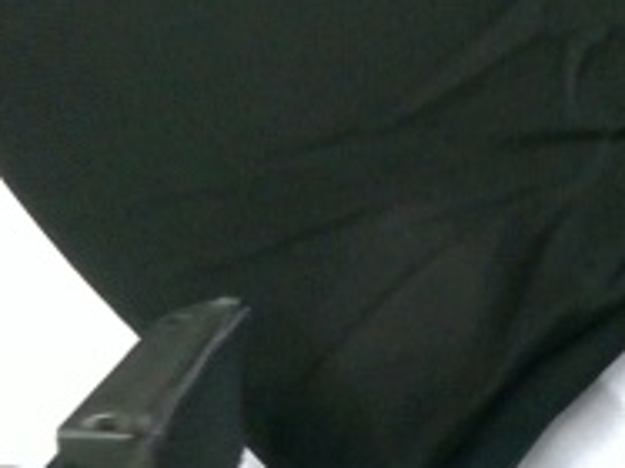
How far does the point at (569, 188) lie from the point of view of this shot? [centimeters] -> The point at (569, 188) appears at a camera distance of 12.6 cm.
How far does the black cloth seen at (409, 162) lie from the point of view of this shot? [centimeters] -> The black cloth seen at (409, 162) appears at a camera distance of 13.6 cm.
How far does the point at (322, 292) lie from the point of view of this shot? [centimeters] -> The point at (322, 292) appears at a camera distance of 12.6 cm.
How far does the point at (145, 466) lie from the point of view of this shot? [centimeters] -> The point at (145, 466) appears at a camera distance of 6.2 cm.
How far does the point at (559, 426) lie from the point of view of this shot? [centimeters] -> The point at (559, 426) appears at a camera distance of 10.8 cm.
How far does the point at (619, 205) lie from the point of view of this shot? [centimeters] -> The point at (619, 205) appears at a camera distance of 12.2 cm.
